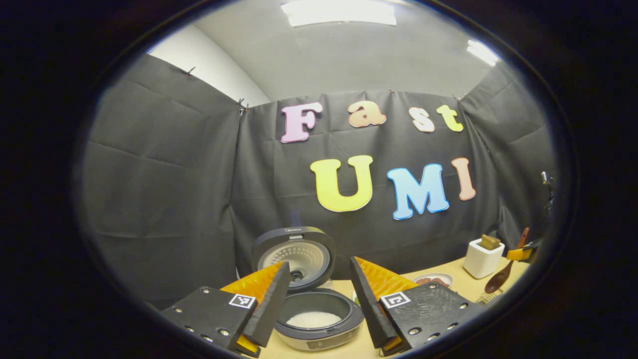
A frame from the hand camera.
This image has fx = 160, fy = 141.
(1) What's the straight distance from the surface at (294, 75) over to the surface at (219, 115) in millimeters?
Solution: Just about 1867 mm.
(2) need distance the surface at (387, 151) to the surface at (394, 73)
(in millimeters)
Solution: ~1969 mm
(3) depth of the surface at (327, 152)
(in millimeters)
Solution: Estimated at 939 mm.
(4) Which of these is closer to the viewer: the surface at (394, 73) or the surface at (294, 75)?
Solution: The surface at (394, 73) is nearer.
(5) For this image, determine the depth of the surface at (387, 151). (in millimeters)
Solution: 880 mm or so.
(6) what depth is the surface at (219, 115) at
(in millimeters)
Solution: Maybe 874 mm.
